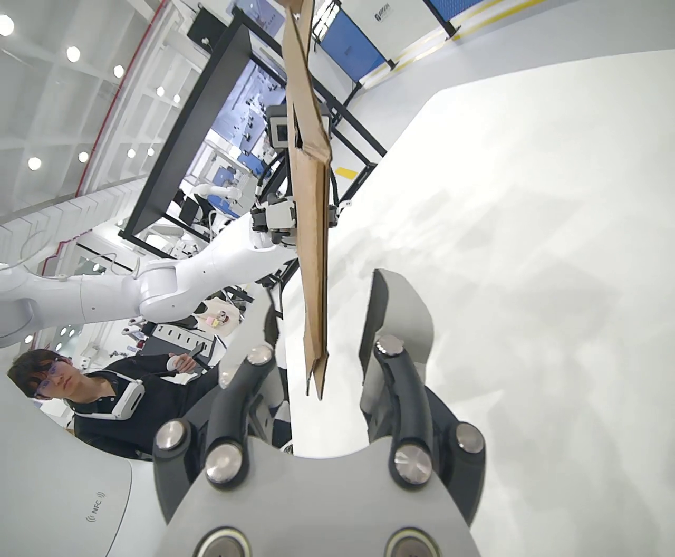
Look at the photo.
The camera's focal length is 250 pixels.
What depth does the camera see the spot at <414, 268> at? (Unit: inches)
13.0
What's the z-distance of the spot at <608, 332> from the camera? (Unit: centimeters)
15.3
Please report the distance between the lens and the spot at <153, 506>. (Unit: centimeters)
36.1
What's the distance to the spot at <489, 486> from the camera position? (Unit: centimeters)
16.6
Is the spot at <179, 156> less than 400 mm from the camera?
No.
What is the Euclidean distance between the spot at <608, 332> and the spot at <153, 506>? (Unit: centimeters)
56.7
